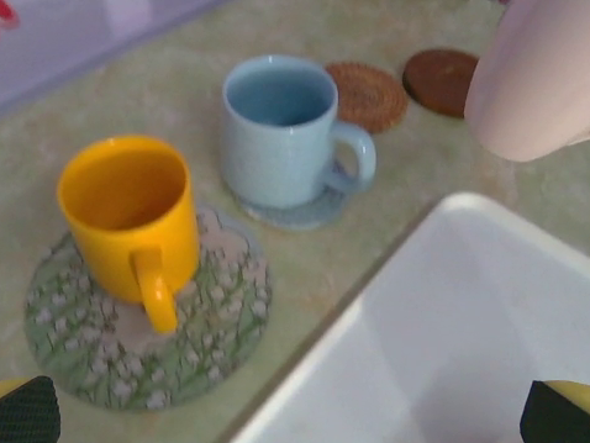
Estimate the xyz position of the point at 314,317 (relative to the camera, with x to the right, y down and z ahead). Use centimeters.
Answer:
(1.4, 7.2, 36.4)

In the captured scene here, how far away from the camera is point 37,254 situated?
376 millimetres

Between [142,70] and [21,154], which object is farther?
[142,70]

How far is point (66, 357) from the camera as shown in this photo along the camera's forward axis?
328 mm

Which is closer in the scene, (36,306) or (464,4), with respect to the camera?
(36,306)

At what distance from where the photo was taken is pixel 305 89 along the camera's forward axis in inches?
16.12

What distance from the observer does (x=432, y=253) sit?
0.403 meters

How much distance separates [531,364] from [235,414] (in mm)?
214

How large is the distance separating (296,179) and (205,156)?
0.366 ft

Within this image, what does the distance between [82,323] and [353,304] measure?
7.77 inches

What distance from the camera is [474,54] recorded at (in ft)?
1.858

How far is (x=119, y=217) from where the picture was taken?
36.7 centimetres

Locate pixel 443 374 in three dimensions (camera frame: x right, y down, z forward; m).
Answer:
(0.104, 0.108, 0.342)

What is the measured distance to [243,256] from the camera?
0.389 meters

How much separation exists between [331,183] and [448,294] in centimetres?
12.9

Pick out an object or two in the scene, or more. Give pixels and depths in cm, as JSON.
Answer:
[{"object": "pale pink cup", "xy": [567, 43], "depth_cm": 21.9}, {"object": "floral coaster", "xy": [203, 339], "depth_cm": 34.4}, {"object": "blue cup", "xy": [280, 130], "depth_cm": 34.9}, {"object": "yellow cup", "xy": [128, 214], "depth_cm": 37.1}]

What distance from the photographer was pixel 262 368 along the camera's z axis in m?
0.337

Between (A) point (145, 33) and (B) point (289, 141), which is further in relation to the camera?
(A) point (145, 33)
